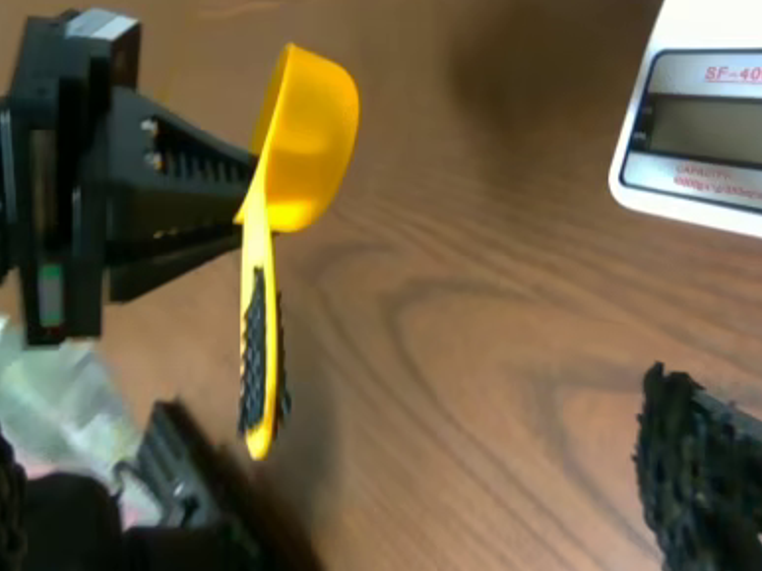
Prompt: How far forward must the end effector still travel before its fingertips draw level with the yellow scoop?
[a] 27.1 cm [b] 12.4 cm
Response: b

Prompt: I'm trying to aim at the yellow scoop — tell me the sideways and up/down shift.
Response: 0.0 cm to the right and 1.7 cm up.

